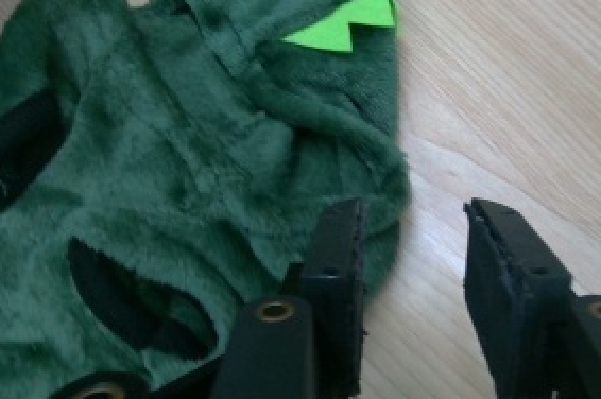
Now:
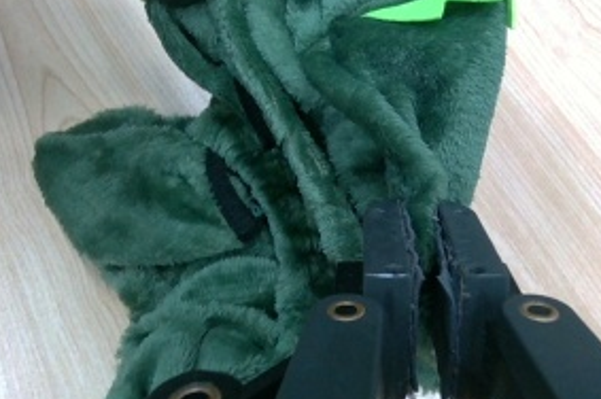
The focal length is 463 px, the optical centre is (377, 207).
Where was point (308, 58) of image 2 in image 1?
moved
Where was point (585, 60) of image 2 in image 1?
out of view
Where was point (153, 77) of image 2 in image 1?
hidden
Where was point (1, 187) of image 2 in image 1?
out of view
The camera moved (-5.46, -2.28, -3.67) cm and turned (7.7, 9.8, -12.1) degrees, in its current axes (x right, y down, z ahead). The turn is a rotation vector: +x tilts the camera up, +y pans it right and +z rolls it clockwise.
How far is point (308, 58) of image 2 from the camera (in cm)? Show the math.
Match in image 1: it moved, so can't triangulate
Estimated depth ~ 13.6 cm
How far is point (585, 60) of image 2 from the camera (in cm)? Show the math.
Match in image 1: out of view, so can't triangulate
Estimated depth ~ 25.7 cm
